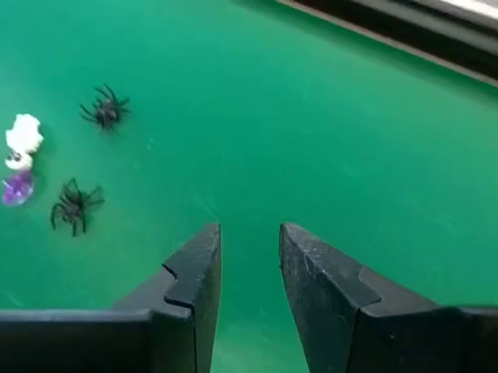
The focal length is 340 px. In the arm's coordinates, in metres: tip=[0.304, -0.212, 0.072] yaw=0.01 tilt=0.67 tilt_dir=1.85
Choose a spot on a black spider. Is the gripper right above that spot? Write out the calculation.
Black spider: pixel (109, 107)
Going straight down, the gripper lands at: (274, 257)
Gap right in the image ~ -0.100 m
Gap up in the image ~ 0.094 m
Image right, in the arm's axes = (cos(yaw), sin(yaw)) = (cos(0.01), sin(0.01)) = (1.000, 0.010)
Image up, in the arm's axes = (-sin(yaw), cos(yaw)) = (-0.010, 1.000)
Move = gap right * image right + gap up * image up = -0.100 * (1.000, 0.010) + 0.094 * (-0.010, 1.000) = (-0.101, 0.093) m
Goal = tip + move = (0.304, -0.212) + (-0.101, 0.093) = (0.203, -0.119) m
Distance to move = sqrt((-0.101)**2 + 0.093**2) = 0.137 m
Lined up (within 0.02 m)? 0.137 >= 0.02, so no
